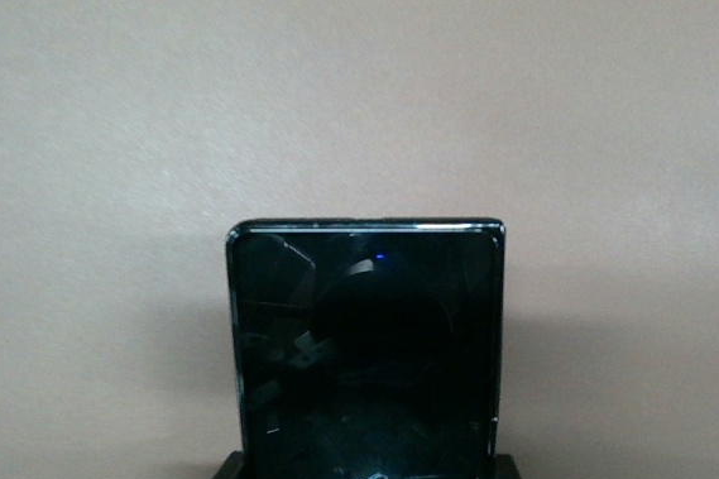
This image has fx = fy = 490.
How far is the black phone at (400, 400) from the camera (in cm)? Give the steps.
Actual span ≈ 7.0 cm
Endpoints: (239, 402), (496, 400)
Span in the image = sqrt((496 - 239)^2 + (402 - 400)^2) = 257 px
Depth = focal length * actual span / span in the image = 490 * 7.0 / 257 = 13.3 cm
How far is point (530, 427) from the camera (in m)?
0.189
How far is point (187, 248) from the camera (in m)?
0.165
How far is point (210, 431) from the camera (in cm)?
17.0
